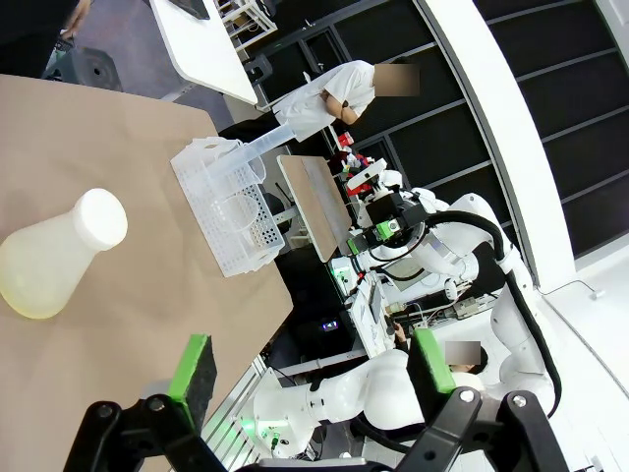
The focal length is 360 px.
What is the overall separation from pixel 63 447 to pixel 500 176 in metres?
5.089

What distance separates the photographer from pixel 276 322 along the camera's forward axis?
2.719ft

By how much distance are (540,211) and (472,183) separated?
3.666 feet

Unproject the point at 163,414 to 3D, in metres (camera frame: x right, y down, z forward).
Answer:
(-0.045, 0.051, 0.091)

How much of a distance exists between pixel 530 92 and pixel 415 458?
5.314 meters

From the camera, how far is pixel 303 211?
5.703 ft

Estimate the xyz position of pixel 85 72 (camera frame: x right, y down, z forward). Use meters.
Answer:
(-0.873, -0.651, 1.048)

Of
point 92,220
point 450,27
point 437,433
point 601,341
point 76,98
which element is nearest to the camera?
point 437,433

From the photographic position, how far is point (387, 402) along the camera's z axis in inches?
25.54

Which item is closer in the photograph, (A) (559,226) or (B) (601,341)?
(B) (601,341)

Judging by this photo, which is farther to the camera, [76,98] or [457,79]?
[457,79]

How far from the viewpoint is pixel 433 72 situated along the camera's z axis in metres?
4.203

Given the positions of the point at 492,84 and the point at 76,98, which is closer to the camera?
the point at 76,98

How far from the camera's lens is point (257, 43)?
4.549 metres

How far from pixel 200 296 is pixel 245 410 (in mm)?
351

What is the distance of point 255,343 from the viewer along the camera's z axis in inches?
27.94

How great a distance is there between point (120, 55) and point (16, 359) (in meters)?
2.541

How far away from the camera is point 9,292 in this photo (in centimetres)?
27.3

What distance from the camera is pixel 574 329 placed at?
3.598 m

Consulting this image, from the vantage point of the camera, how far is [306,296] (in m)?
2.067

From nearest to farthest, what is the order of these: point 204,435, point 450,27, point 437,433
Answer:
1. point 437,433
2. point 204,435
3. point 450,27

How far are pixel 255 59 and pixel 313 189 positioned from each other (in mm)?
2983

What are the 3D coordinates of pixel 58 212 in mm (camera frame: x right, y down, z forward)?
(-331, -39, 377)
